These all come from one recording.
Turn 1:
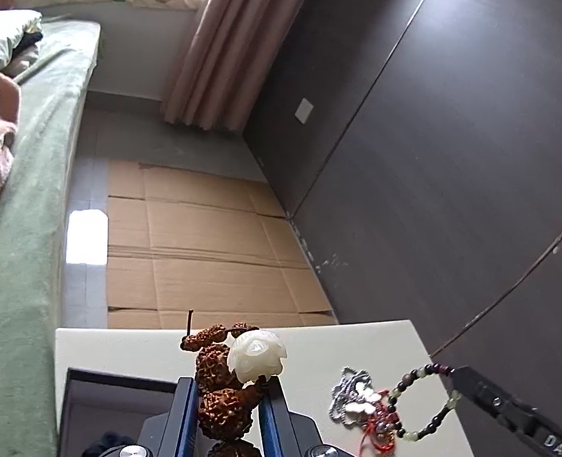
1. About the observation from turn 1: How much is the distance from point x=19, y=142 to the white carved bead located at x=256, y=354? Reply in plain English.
Roughly 0.466 metres.
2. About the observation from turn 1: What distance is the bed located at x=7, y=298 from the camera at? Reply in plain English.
It's about 0.223 metres away.
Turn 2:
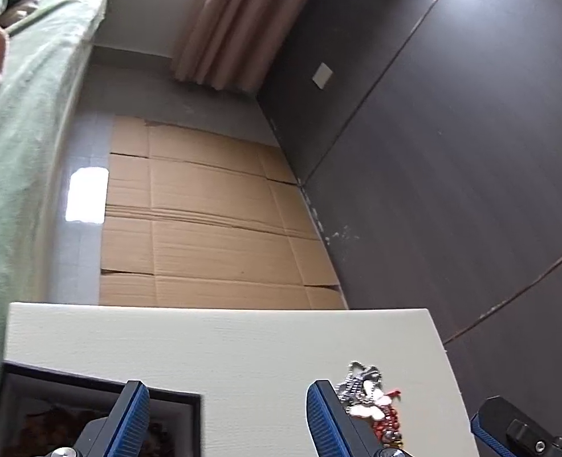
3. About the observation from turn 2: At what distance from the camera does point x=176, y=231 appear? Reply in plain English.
About 0.879 metres.
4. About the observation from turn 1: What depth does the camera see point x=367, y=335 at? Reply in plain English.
I'd estimate 0.398 metres.
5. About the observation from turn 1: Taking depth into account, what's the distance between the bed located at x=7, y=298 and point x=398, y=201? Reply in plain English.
Around 0.912 metres, point to point.
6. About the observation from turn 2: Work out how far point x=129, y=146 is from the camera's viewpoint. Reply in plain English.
Roughly 1.027 metres from the viewpoint.
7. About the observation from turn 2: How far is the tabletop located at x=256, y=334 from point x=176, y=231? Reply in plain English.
~0.667 metres
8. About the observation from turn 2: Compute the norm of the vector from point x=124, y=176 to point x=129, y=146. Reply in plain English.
Looks like 0.158 metres.
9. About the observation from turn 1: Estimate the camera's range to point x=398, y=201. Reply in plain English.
Point x=398, y=201 sits about 0.938 metres away.
